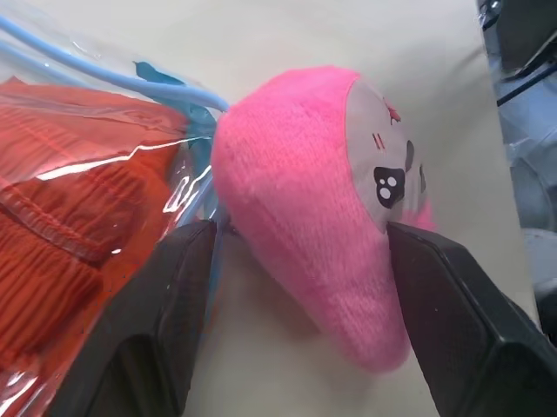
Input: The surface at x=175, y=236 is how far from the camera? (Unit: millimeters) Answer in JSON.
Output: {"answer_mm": 78}
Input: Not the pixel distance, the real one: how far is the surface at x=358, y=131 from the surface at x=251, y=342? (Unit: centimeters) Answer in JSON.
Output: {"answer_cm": 7.0}
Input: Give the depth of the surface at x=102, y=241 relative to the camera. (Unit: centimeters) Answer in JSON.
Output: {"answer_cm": 9.1}
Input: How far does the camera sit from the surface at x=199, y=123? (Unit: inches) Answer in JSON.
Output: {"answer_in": 5.0}
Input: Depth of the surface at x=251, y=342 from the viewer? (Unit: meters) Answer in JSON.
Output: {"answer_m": 0.102}
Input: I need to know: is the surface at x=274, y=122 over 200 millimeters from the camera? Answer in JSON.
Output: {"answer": false}
